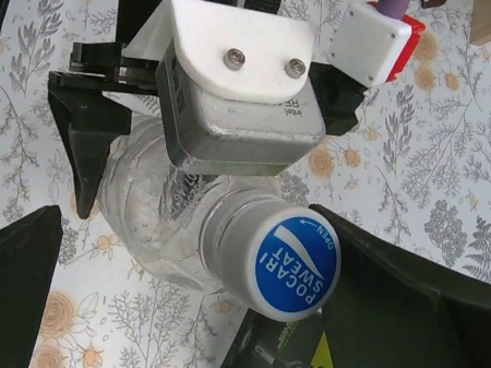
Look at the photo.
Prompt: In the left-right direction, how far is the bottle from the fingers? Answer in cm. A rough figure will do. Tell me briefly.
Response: Approximately 2 cm to the right.

